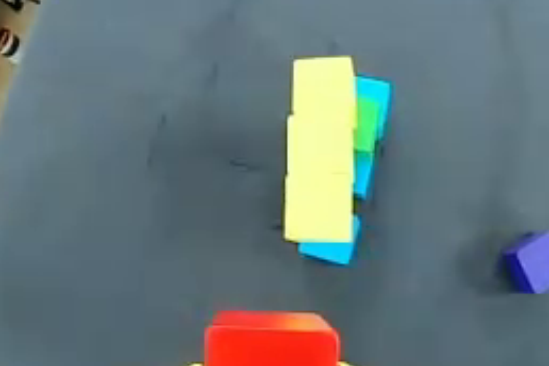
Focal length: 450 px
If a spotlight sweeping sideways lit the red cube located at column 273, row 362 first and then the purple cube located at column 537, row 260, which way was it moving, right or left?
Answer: right
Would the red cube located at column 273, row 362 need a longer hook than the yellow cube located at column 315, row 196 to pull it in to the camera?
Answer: no
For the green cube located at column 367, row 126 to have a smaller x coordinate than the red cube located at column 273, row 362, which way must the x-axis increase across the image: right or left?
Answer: left
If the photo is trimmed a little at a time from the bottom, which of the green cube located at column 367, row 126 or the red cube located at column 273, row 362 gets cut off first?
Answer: the red cube
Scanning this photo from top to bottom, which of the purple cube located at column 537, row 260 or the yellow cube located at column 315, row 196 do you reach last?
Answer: the purple cube
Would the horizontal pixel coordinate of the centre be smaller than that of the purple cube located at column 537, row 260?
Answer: yes
